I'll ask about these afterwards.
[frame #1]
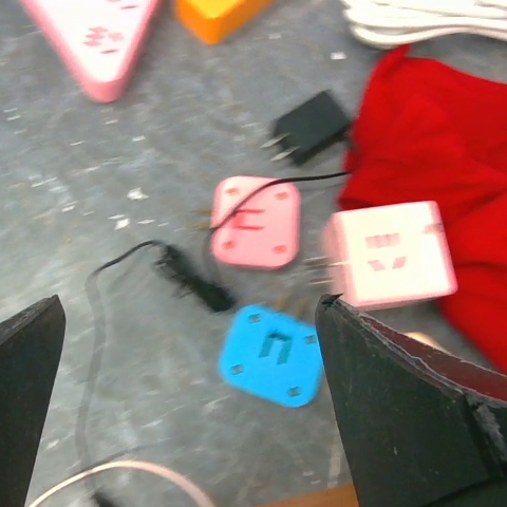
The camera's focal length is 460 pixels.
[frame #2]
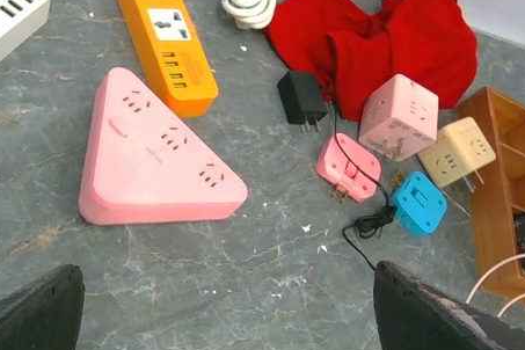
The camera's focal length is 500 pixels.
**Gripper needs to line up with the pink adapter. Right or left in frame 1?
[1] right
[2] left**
[1] right

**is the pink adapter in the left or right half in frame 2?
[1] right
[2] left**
[2] left

